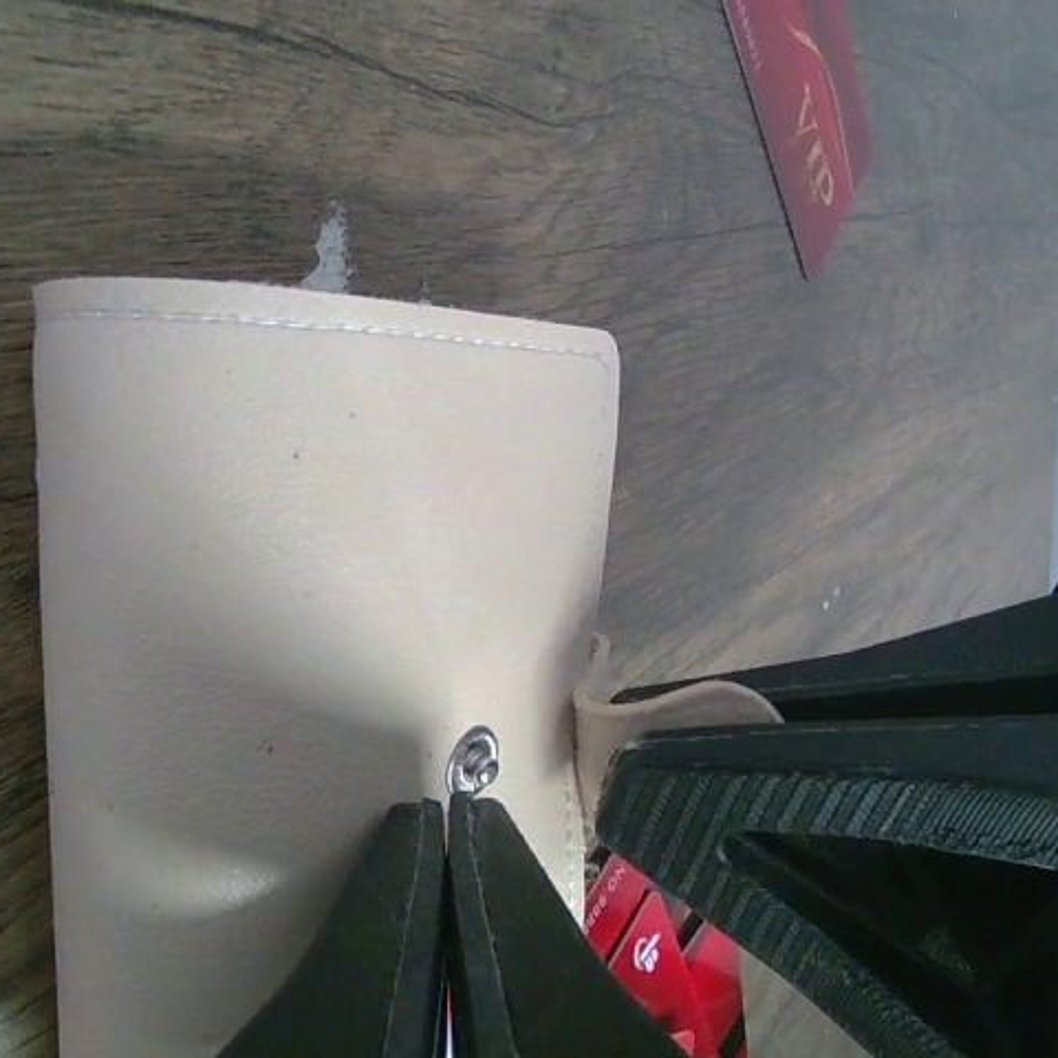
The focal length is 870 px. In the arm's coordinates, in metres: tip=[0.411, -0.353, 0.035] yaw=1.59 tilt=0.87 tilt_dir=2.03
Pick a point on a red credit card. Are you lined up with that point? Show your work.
Red credit card: at (792, 42)
Spot straight below the gripper: (312, 794)
Offset right in the image: about 0.133 m
Offset up in the image: about 0.133 m
Image right, in the arm's axes = (cos(yaw), sin(yaw)) = (cos(1.59), sin(1.59)) = (-0.019, 1.000)
Image up, in the arm's axes = (-sin(yaw), cos(yaw)) = (-1.000, -0.019)
Move = offset right * image right + offset up * image up = 0.133 * (-0.019, 1.000) + 0.133 * (-1.000, -0.019) = (-0.136, 0.130) m
Target = tip + move = (0.411, -0.353) + (-0.136, 0.130) = (0.275, -0.223) m
Length of the move = sqrt((-0.136)^2 + 0.130^2) = 0.188 m
Lined up (within 0.02 m)? 0.188 >= 0.02, so no
